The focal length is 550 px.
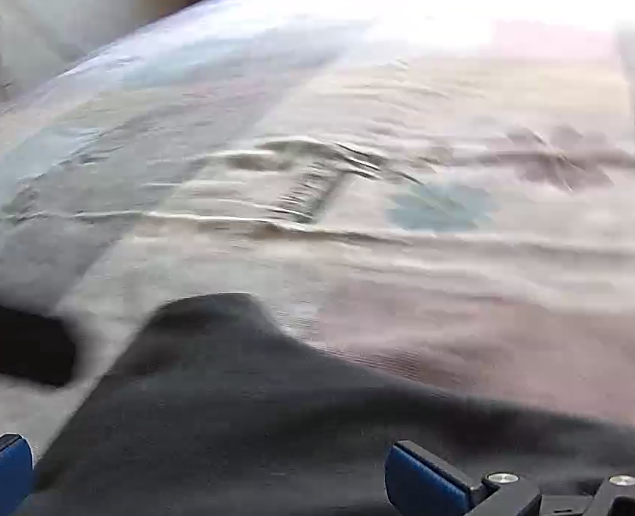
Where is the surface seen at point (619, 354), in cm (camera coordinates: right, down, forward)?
(14.0, 3.9, 22.4)

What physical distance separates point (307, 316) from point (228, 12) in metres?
1.23

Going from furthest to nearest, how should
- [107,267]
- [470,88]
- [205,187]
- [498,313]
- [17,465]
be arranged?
1. [470,88]
2. [205,187]
3. [107,267]
4. [498,313]
5. [17,465]

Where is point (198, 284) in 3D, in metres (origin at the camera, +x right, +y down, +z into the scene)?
(-0.072, 0.016, 0.328)

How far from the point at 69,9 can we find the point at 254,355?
2151mm

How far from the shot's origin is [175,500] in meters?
0.18

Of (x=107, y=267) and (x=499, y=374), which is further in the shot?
(x=107, y=267)

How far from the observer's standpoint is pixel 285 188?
16.07 inches

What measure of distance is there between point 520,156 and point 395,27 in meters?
0.47

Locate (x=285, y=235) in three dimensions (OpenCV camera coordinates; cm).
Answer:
(-2.0, -1.5, 35.7)

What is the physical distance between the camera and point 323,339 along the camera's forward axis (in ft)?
0.89

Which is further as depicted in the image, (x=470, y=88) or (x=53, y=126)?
(x=53, y=126)

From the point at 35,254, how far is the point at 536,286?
0.37 m

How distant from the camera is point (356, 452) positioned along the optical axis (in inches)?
7.23

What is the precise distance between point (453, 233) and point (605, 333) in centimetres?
11.6

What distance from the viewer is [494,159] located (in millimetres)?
392

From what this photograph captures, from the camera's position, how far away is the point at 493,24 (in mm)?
714

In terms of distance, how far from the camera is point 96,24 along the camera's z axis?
2.01m

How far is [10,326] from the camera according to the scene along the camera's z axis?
0.347 feet

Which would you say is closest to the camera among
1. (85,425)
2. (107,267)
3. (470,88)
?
(85,425)

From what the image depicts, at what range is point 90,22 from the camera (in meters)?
1.98

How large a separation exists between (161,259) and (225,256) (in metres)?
0.04

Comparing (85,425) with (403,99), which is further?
(403,99)
